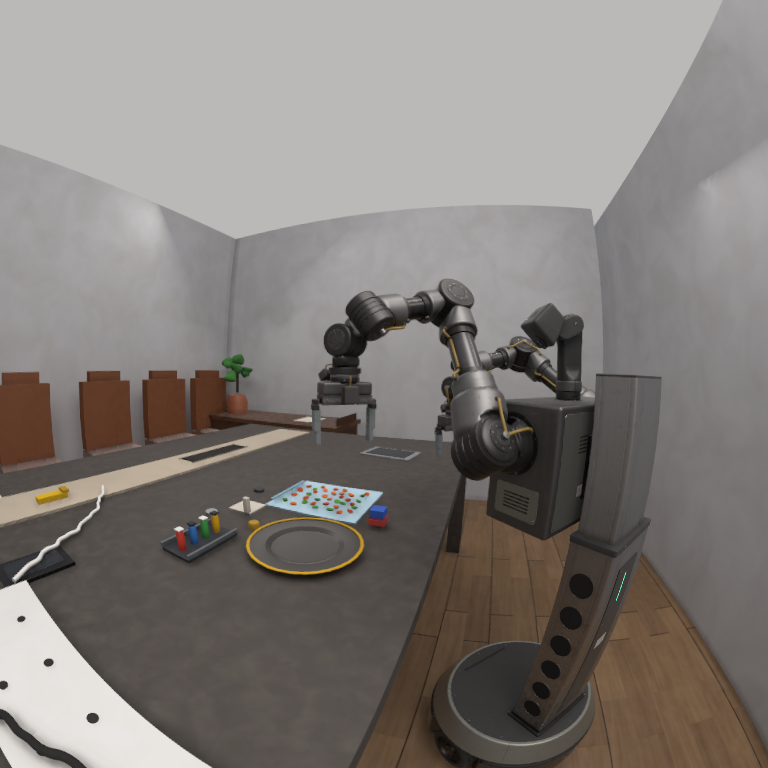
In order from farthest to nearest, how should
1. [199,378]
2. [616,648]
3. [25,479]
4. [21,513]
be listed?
[199,378] → [616,648] → [25,479] → [21,513]

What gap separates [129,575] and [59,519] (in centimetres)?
45.6

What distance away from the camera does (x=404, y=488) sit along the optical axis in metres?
1.35

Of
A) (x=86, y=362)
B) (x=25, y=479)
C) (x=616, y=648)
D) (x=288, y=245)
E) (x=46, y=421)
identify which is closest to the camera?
(x=25, y=479)

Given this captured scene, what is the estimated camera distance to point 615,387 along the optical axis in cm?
53.1

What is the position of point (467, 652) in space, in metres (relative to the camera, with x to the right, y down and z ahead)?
(0.371, 1.192, 1.154)

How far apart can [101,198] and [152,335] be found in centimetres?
145.3

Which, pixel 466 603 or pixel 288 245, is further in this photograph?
pixel 288 245

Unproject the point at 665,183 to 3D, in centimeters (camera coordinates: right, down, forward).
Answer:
(181.7, -129.4, 139.1)

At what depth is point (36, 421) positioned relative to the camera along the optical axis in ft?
4.73

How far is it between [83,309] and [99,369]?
0.54 metres

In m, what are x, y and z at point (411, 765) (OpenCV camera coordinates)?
(0.087, 1.209, 0.584)

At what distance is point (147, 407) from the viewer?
8.082ft

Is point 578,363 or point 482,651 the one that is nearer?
point 578,363

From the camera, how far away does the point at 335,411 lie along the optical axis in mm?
3488

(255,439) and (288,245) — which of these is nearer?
(255,439)

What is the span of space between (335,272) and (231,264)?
4.948 feet

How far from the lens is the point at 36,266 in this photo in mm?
1515

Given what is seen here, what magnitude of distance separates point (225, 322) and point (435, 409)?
2.71 meters

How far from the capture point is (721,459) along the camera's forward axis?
1.06 meters

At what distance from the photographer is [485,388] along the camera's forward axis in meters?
0.63

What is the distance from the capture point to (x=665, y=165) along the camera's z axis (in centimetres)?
132.3

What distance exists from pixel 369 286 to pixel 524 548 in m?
2.73
